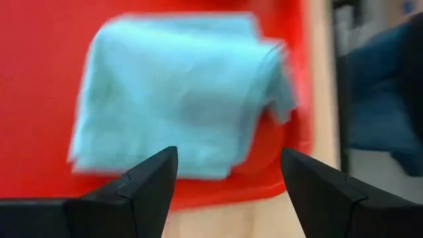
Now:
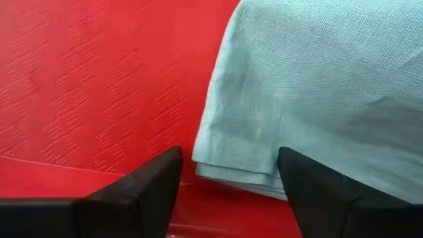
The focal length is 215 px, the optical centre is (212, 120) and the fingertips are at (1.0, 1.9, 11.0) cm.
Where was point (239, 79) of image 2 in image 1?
[106, 91]
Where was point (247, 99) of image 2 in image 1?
[114, 104]
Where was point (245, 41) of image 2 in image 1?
[105, 64]
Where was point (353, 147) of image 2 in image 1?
[186, 128]
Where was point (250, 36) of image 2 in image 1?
[108, 60]
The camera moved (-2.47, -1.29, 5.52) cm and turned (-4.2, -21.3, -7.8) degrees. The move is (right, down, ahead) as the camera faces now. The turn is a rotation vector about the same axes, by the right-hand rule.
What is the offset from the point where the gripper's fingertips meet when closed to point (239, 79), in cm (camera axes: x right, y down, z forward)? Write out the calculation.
Match in image 1: (106, 91)
Lens distortion: small
Corrected for the turn = (106, 91) rotated by (4.2, 21.3, 7.8) degrees = (198, 70)
Parallax in x = 198 - 239 = -41 px
Pixels from centre = 198 - 212 = -14 px
Depth = (focal length × move right - pixels from centre × move ahead) / parallax = (215 × (-2.47) - (-14) × 5.52) / (-41) = (-531.05 - (-77.28)) / (-41) = -453.77 / (-41) = 11.1 cm
Right of the camera = (x - centre x) × depth / focal length = (239 - 212) × 11.1 / 215 = 1.4 cm
Down from the camera = (y - centre y) × depth / focal length = (79 - 120) × 11.1 / 215 = -2.1 cm
From the fingertips = (right, down, depth) - fingertips = (1.4, -2.1, 11.1) - (1.0, 1.9, 11.0) = (0.4, -4.0, 0.1) cm
Between the fingers? no
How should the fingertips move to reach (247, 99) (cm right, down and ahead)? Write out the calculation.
Match in image 1: (114, 104)
Lens distortion: small
Corrected for the turn = (114, 104) rotated by (4.2, 21.3, 7.8) degrees = (203, 83)
Parallax in x = 203 - 247 = -44 px
Pixels from centre = 203 - 212 = -9 px
Depth = (focal length × move right - pixels from centre × move ahead) / parallax = (215 × (-2.47) - (-9) × 5.52) / (-44) = (-531.05 - (-49.68)) / (-44) = -481.37 / (-44) = 10.9 cm
Right of the camera = (x - centre x) × depth / focal length = (247 - 212) × 10.9 / 215 = 1.8 cm
Down from the camera = (y - centre y) × depth / focal length = (99 - 120) × 10.9 / 215 = -1.1 cm
From the fingertips = (right, down, depth) - fingertips = (1.8, -1.1, 10.9) - (1.0, 1.9, 11.0) = (0.8, -3.0, -0.1) cm
Between the fingers? no
